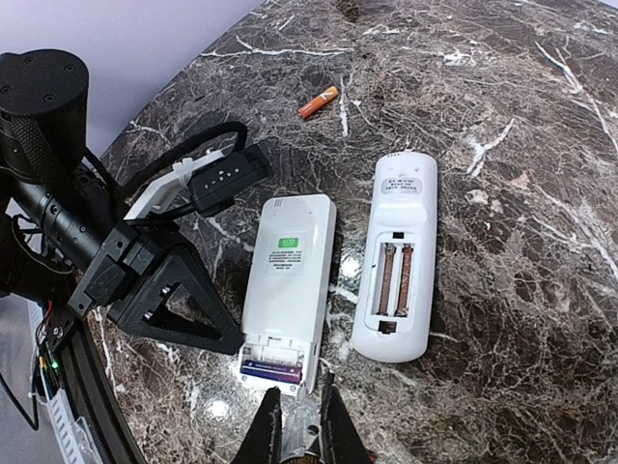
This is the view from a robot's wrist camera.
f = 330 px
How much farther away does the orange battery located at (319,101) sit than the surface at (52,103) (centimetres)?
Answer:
about 17.5 cm
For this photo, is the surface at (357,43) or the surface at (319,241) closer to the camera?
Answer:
the surface at (319,241)
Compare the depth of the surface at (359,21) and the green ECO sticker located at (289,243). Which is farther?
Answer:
the surface at (359,21)
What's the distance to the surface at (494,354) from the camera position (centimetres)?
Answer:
about 16.0 cm
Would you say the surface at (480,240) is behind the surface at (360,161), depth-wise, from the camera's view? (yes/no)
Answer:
no
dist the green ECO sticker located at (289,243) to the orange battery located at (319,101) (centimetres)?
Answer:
about 15.0 cm
